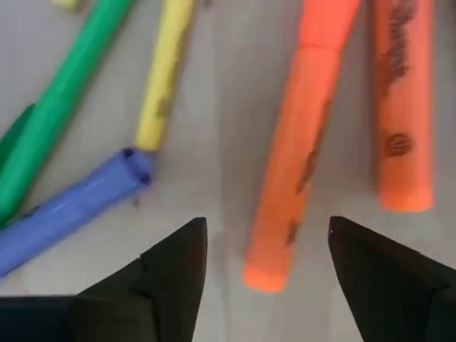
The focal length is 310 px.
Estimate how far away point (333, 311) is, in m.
0.148
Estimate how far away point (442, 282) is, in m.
0.061
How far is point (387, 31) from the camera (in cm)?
10.8
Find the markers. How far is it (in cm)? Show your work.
Pixel: (305, 142)
Endpoints: (273, 135), (317, 147)
Apparent span = √((317 - 273)² + (147 - 135)²) = 46 px
True span ≈ 1.7 cm
Distance = focal length × true span / apparent span = 310 × 1.7 / 46 = 11.5 cm
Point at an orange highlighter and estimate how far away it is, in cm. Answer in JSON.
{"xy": [300, 162], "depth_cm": 11.6}
